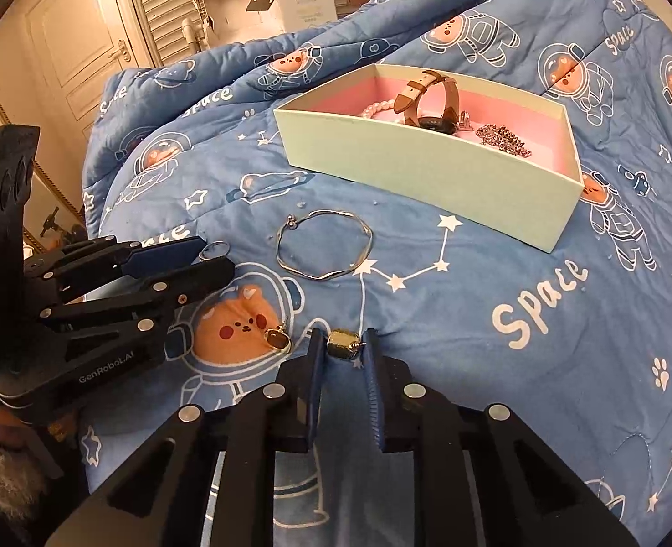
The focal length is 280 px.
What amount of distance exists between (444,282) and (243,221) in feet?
0.41

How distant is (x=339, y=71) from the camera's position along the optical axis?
0.28 metres

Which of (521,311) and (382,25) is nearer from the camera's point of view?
(521,311)

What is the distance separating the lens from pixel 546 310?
0.11 metres

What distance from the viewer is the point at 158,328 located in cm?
9.5

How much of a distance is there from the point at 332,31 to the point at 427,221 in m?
0.29

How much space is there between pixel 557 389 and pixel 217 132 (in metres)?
0.35

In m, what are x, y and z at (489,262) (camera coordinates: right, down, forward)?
(0.078, -0.005, 0.127)

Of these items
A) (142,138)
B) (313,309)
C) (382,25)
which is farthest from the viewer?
(142,138)

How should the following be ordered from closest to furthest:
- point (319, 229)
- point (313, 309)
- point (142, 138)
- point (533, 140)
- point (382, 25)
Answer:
point (313, 309)
point (319, 229)
point (533, 140)
point (382, 25)
point (142, 138)

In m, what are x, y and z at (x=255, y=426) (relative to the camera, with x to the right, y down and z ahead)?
(-0.021, 0.040, 0.064)

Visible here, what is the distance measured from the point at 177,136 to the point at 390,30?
11.14 inches

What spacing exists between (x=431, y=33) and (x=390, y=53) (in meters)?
0.07

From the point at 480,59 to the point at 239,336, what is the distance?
339 millimetres

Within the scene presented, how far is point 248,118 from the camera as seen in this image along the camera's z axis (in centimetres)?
27.1

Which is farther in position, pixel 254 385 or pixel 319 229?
pixel 319 229

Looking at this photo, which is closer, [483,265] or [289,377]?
[289,377]

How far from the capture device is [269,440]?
0.06 m

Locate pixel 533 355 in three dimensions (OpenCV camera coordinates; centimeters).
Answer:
(8.6, 3.6, 9.6)

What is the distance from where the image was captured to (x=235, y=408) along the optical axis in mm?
70

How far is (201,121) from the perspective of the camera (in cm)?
26.1

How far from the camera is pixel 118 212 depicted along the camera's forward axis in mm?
202

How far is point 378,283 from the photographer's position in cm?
13.2
